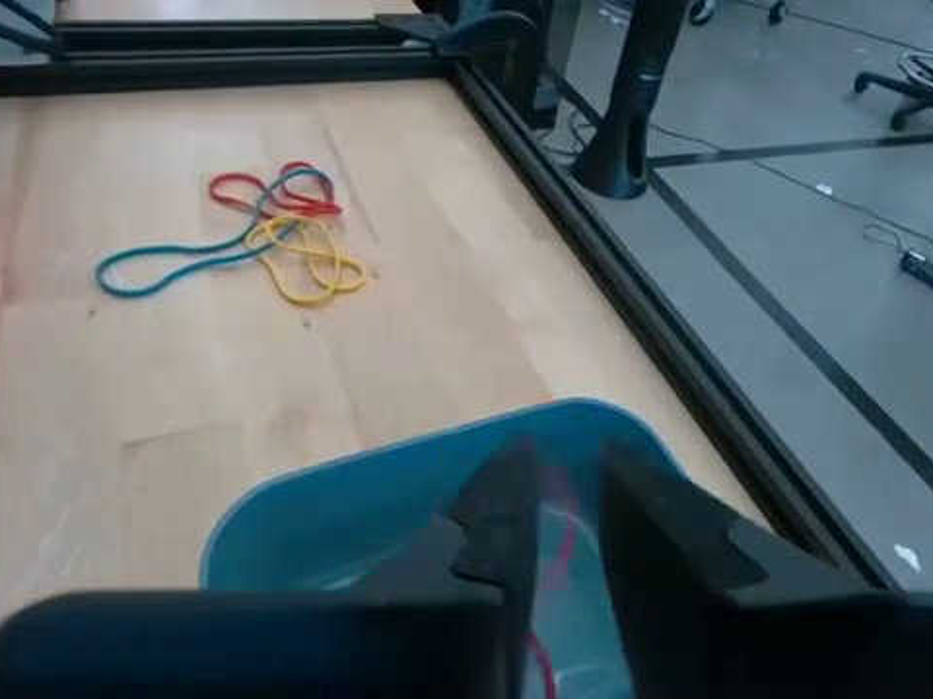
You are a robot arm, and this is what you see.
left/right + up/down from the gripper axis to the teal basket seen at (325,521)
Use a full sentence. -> Aligning the claw with the teal basket seen at (325,521) in the end effector's frame takes 7.3 cm to the left and 7.3 cm down.
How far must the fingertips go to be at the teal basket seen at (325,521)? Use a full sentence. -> Right now, the teal basket seen at (325,521) is 13.4 cm from the gripper tips.
